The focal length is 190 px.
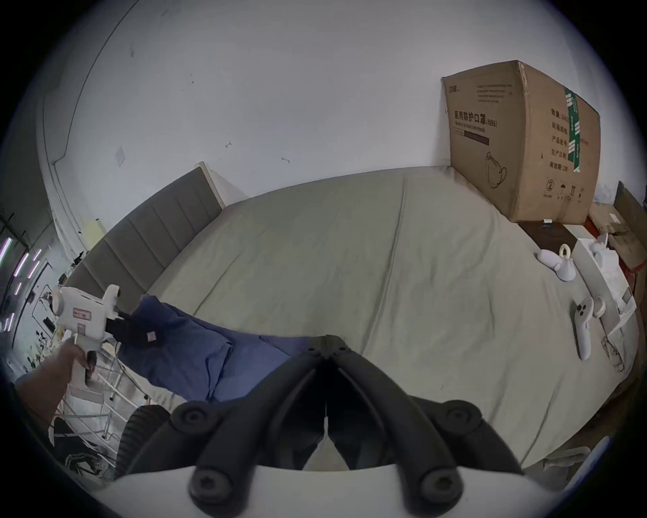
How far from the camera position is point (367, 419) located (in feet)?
0.181

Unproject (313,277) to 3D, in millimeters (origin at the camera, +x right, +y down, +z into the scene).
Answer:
(-23, 42, 449)

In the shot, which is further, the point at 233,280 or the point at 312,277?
the point at 233,280

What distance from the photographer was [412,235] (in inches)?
18.41

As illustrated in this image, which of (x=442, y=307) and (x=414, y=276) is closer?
(x=442, y=307)

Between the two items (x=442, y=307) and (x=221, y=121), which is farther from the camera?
(x=221, y=121)

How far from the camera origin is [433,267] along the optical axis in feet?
1.219

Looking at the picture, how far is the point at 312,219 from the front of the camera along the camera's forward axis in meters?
0.674

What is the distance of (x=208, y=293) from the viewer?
51.2 centimetres

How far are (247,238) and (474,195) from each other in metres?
0.892

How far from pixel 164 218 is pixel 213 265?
541 millimetres

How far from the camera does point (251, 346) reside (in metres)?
0.331

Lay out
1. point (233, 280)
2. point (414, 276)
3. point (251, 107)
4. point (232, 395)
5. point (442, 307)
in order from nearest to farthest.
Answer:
point (232, 395)
point (442, 307)
point (414, 276)
point (233, 280)
point (251, 107)

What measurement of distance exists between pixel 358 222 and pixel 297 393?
0.558m

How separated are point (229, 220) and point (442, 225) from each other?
998 mm

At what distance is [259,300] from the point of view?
1.434ft

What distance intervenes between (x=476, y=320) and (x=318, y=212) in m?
0.612

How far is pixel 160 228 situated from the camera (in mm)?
770

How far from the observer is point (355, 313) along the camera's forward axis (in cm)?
34.5

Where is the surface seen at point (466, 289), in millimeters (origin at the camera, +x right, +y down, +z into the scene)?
(283, 59, 307)

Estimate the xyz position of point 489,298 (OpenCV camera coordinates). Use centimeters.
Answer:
(32.1, 7.5, 27.3)

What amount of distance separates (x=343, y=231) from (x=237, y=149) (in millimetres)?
942

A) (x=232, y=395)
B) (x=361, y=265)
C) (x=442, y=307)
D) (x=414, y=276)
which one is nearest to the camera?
(x=232, y=395)
